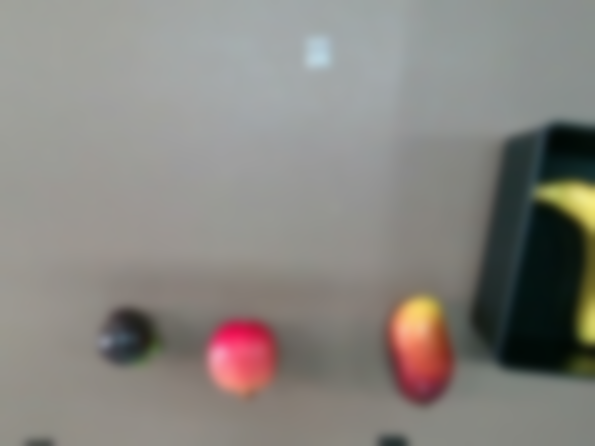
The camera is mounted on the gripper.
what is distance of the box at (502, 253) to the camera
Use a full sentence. From where the picture was taken, the box at (502, 253) is about 58 cm away.
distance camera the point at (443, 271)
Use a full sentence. From where the picture was taken, the point at (443, 271) is about 63 cm away.
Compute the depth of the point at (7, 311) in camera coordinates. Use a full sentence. The point at (7, 311) lies at roughly 61 cm from the camera.
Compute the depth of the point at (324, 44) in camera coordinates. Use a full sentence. From the viewpoint of this photo, the point at (324, 44) is 59 cm away.
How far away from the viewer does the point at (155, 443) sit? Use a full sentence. The distance between the lens and the point at (155, 443) is 65 cm.
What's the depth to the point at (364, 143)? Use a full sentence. Looking through the camera, the point at (364, 143) is about 61 cm away.
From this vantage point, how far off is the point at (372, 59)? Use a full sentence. The picture puts the point at (372, 59) at a depth of 59 cm.
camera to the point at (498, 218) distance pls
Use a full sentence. Relative to the camera, the point at (498, 218) sits at a depth of 61 cm.
